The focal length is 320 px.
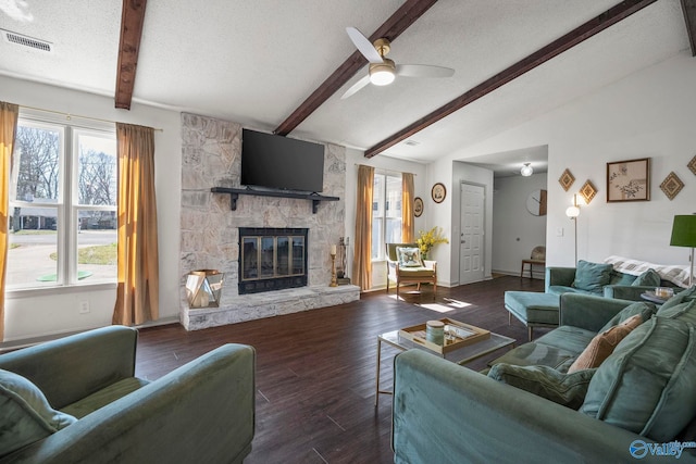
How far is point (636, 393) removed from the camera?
0.88 metres

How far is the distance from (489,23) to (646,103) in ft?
8.76

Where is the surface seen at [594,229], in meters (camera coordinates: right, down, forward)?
(3.50, -0.03, 4.48)

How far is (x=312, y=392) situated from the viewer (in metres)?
2.29

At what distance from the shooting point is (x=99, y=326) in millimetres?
3434

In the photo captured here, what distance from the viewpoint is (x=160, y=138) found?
146 inches

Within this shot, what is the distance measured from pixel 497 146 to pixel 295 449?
5.42 metres

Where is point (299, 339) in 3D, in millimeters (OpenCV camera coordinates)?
(-511, 1137, 3328)

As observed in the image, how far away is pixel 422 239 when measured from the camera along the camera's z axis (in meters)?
6.24

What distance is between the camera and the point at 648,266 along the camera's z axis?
361 cm

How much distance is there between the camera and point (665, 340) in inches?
40.5

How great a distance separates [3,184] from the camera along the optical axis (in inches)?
113

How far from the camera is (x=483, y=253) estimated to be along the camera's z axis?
22.8ft

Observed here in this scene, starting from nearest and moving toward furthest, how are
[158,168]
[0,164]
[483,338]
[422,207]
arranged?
[483,338], [0,164], [158,168], [422,207]

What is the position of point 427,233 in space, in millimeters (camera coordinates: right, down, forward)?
(1653, 22, 6520)

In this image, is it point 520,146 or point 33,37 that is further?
point 520,146

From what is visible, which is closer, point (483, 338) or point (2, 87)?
point (483, 338)

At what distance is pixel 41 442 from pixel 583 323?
313 centimetres

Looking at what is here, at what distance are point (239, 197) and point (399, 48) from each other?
2645 millimetres

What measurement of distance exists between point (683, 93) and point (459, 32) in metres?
3.02

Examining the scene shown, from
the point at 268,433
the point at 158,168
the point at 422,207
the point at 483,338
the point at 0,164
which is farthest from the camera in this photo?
the point at 422,207

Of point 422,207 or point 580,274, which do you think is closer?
point 580,274

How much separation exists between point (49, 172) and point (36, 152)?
0.21 meters
